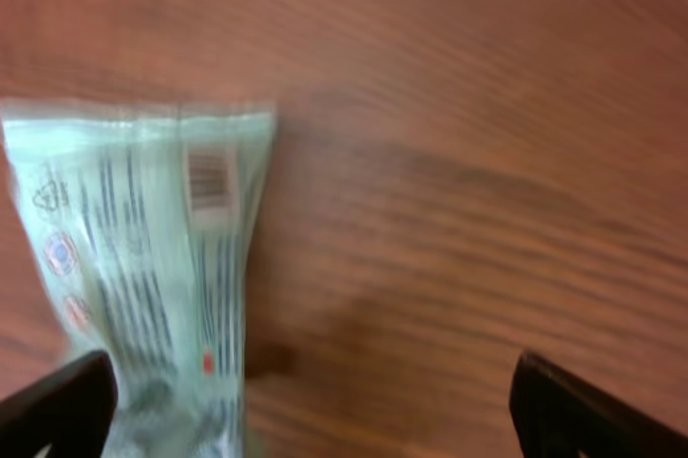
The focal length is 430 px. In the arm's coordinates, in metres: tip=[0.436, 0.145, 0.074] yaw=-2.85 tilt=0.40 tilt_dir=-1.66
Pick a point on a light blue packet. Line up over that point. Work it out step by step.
Light blue packet: pixel (138, 177)
Where the gripper would land: (281, 292)
Error right in the image ≈ -0.049 m
Error up in the image ≈ 0.045 m
Image right, in the arm's axes = (cos(yaw), sin(yaw)) = (cos(-2.85), sin(-2.85)) = (-0.958, -0.287)
Image up, in the arm's axes = (-sin(yaw), cos(yaw)) = (0.287, -0.958)
Move = error right · image right + error up · image up = -0.049 · (-0.958, -0.287) + 0.045 · (0.287, -0.958) = (0.060, -0.029) m
Target = tip + move = (0.436, 0.145) + (0.060, -0.029) = (0.496, 0.116) m
Length of the move = √(0.060² + (-0.029)²) = 0.067 m
Lined up before moving (within 0.02 m)? 0.067 ≥ 0.02, so no
